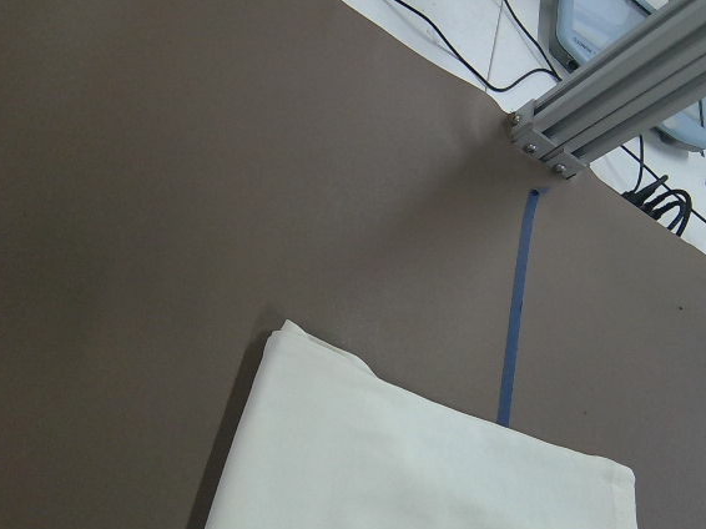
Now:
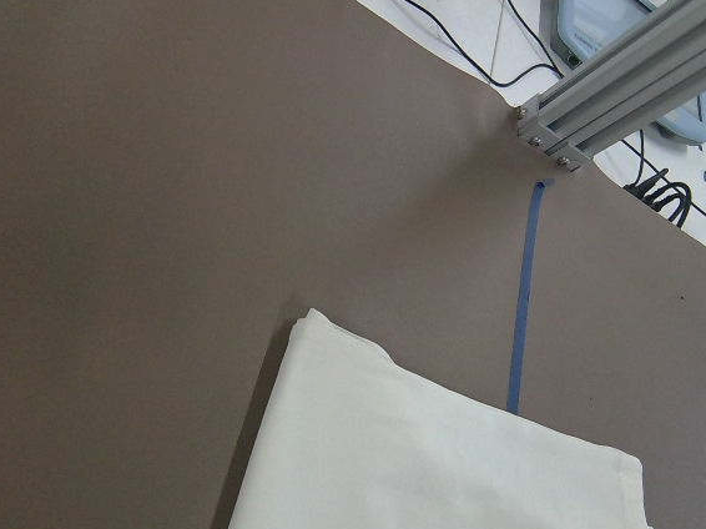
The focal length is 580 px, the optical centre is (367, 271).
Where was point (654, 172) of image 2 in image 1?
[654, 179]
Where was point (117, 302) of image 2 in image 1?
[88, 314]
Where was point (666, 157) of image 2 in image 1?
[667, 163]
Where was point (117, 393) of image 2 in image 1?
[86, 410]
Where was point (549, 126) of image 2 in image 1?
[544, 133]
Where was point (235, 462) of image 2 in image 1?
[209, 481]
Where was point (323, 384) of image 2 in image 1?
[304, 400]
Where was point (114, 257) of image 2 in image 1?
[85, 268]
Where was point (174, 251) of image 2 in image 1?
[149, 261]
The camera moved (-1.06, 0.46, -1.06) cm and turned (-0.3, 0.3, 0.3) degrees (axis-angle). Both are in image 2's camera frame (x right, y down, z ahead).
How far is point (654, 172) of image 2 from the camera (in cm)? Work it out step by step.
In image 1: (654, 179)
Lens distortion: small
Without the rotation = (654, 179) rotated by (0.3, -0.3, -0.3) degrees = (650, 175)
Disparity in x = 650 - 654 = -4 px, too small to triangulate
Depth by eye ≈ 76.8 cm
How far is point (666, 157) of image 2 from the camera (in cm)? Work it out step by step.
In image 1: (667, 163)
Lens distortion: small
Without the rotation = (667, 163) rotated by (0.3, -0.3, -0.3) degrees = (663, 159)
Disparity in x = 663 - 666 = -3 px, too small to triangulate
Depth by eye ≈ 82.4 cm
